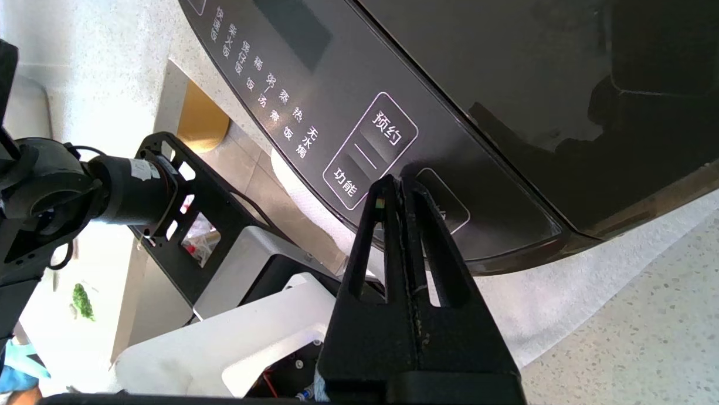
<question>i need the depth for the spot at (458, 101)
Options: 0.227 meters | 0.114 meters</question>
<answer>0.114 meters</answer>
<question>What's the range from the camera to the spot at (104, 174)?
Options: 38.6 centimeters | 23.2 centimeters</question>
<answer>38.6 centimeters</answer>
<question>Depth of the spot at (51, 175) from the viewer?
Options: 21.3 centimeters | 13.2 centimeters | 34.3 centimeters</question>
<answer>34.3 centimeters</answer>
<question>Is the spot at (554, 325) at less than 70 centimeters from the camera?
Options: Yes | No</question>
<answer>Yes</answer>
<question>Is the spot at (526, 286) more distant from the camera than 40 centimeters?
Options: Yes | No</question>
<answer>No</answer>
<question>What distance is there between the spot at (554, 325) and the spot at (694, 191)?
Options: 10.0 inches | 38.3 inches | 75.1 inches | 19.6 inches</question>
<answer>10.0 inches</answer>
